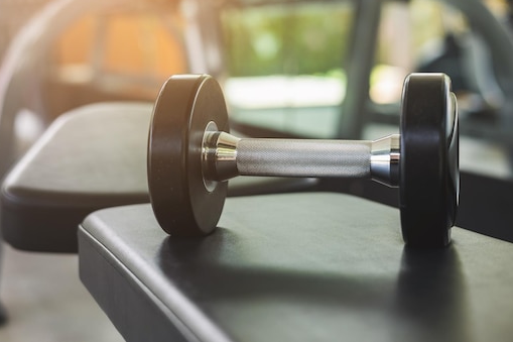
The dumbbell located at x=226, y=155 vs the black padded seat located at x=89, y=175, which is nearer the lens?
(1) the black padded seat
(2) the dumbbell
2
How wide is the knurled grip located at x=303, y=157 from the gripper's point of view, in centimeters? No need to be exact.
3 cm
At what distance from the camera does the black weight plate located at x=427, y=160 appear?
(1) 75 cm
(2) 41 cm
1
